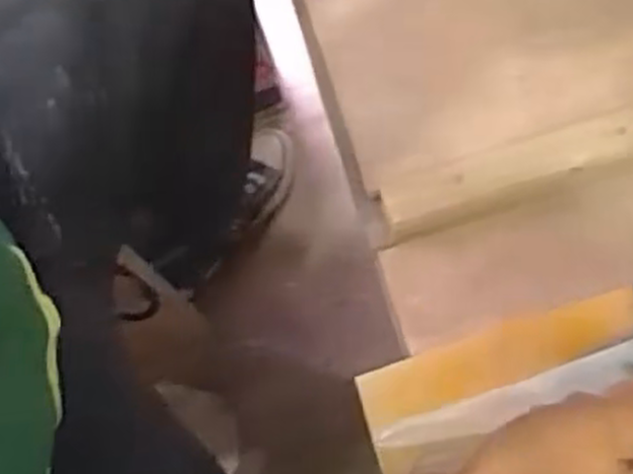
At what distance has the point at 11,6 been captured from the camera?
0.60 m

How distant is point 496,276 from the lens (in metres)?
0.56

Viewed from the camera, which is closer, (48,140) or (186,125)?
(48,140)

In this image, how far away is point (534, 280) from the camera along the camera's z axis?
1.830 feet

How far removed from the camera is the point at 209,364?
0.97m

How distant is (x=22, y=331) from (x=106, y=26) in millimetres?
275

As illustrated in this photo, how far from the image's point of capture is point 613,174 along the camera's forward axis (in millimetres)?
557

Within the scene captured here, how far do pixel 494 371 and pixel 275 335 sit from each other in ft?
1.66

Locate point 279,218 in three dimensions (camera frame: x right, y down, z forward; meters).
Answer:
(-0.047, -0.026, 1.057)

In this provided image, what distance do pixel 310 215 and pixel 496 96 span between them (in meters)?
0.49

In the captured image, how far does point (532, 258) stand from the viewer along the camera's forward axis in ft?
1.84

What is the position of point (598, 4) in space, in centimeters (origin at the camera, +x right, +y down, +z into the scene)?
(23.8, -19.6, 61.3)

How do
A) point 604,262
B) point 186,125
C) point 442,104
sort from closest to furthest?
point 604,262 < point 442,104 < point 186,125

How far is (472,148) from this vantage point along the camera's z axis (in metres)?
0.58

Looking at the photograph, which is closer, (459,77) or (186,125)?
(459,77)

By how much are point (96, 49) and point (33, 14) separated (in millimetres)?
57

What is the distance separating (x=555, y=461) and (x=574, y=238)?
0.27m

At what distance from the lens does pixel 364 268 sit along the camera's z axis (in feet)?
3.35

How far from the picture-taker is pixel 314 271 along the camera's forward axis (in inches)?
40.34

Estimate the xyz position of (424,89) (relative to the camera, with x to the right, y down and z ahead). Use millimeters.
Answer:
(88, -120, 613)

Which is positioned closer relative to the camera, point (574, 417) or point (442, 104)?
point (574, 417)

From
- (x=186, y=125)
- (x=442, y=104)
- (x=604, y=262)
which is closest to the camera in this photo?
(x=604, y=262)

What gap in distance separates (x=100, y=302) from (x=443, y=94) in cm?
30.2
